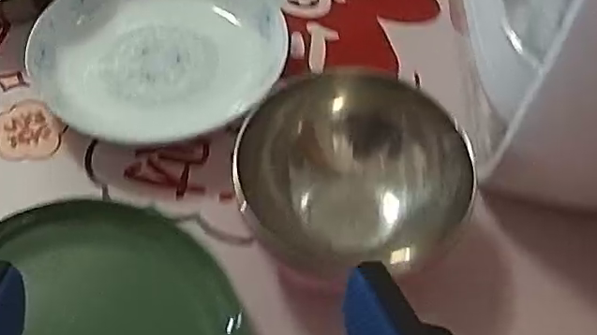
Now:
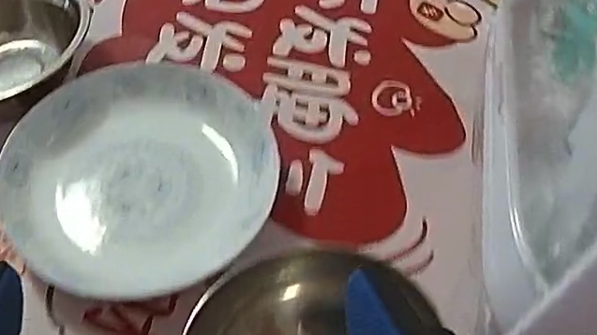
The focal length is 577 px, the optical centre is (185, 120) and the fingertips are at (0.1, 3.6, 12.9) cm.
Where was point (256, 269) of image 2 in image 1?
[290, 90]
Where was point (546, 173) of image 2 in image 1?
[520, 1]
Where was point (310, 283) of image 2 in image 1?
[342, 96]
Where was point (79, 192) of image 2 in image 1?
[104, 69]
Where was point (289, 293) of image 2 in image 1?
[323, 106]
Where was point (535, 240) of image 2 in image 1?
[523, 36]
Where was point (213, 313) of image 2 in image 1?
[259, 125]
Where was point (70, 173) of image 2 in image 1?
[94, 55]
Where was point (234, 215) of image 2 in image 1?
[250, 73]
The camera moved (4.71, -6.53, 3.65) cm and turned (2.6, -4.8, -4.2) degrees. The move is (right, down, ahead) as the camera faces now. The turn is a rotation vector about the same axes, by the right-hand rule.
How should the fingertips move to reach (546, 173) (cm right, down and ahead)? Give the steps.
Match in image 1: (520, 1)
Lens distortion: too large to triangulate
Estimated depth ≈ 20.8 cm
Right of the camera ≈ 15.3 cm
Down from the camera ≈ 2.2 cm
Offset = (right, down, depth) - fingertips = (15.3, 2.2, 20.8) - (0.1, 3.6, 12.9) = (15.2, -1.4, 7.9) cm
Between the fingers? no
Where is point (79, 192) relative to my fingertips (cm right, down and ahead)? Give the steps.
Match in image 1: (104, 69)
Lens distortion: small
Without the rotation = (104, 69) rotated by (-2.6, 4.8, 4.2) degrees = (156, 92)
Shift in y = 92 - 192 = -100 px
Pixels from centre = 92 - 120 = -28 px
Depth = (focal length * move down - pixels from centre * move ahead) / shift = (577 * (-6.53) - (-28) * 3.65) / (-100) = (-3767.81 - (-102.2)) / (-100) = -3665.61 / (-100) = 36.7 cm
Right of the camera ≈ -6.9 cm
Down from the camera ≈ 4.6 cm
Offset = (right, down, depth) - fingertips = (-6.9, 4.6, 36.7) - (0.1, 3.6, 12.9) = (-7.0, 1.0, 23.8) cm
Between the fingers? no
